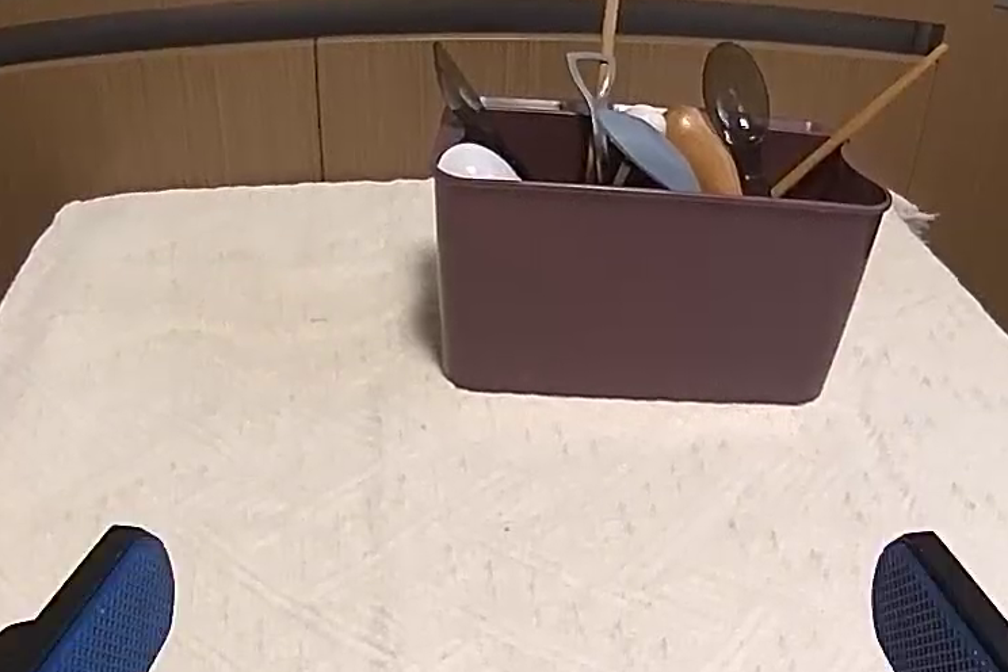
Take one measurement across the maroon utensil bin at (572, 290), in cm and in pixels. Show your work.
True span ≈ 17.8 cm
Edge pixels: (436, 244), (862, 270)
Span in the image = √((862 − 436)² + (270 − 244)²) = 427 px
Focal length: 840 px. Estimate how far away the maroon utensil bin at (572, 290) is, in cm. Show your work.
Depth = focal length × true span / span in the image = 840 × 17.8 / 427 = 35.0 cm
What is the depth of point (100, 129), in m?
0.498
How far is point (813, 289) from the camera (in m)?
0.335
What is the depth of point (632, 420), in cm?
35.9
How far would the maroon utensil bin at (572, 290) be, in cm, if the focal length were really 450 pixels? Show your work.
Depth = focal length × true span / span in the image = 450 × 17.8 / 427 = 18.8 cm
